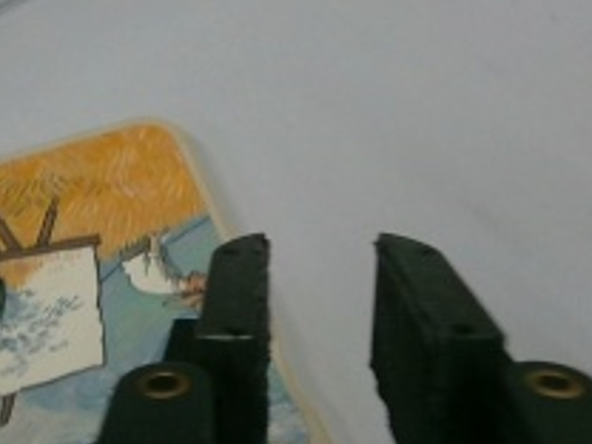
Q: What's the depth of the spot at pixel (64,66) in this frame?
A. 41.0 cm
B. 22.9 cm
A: B. 22.9 cm
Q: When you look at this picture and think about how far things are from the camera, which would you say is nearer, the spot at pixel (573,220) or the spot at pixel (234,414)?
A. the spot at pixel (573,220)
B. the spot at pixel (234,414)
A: B. the spot at pixel (234,414)
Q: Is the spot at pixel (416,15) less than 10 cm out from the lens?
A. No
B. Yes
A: A. No
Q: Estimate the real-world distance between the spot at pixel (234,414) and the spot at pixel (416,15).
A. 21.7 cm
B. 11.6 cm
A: A. 21.7 cm
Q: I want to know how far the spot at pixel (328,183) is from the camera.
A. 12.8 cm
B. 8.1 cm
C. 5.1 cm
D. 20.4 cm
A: D. 20.4 cm
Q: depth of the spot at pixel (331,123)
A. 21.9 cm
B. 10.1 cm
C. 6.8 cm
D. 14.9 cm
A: A. 21.9 cm
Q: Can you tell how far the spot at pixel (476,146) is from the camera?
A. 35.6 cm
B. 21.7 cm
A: B. 21.7 cm
